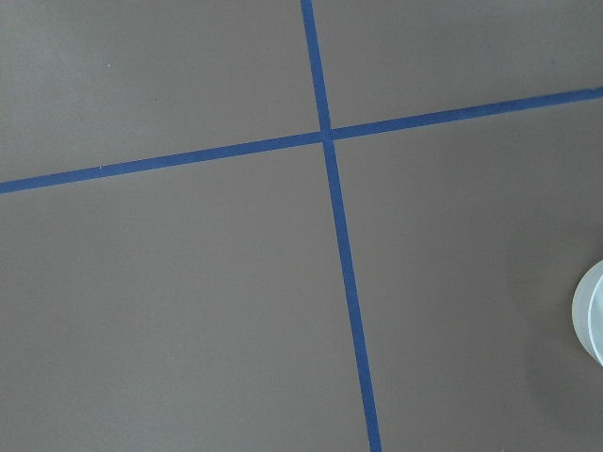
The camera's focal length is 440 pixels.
depth to the spot at pixel (111, 316) = 38.9 centimetres
the spot at pixel (564, 196) depth (from camera) = 37.6 centimetres
distance from camera to the spot at pixel (383, 158) = 38.4 centimetres
the spot at pixel (400, 53) z-depth = 38.6 centimetres
measured depth of the spot at pixel (330, 322) = 38.0 centimetres
camera range to the spot at pixel (482, 161) = 38.0 centimetres
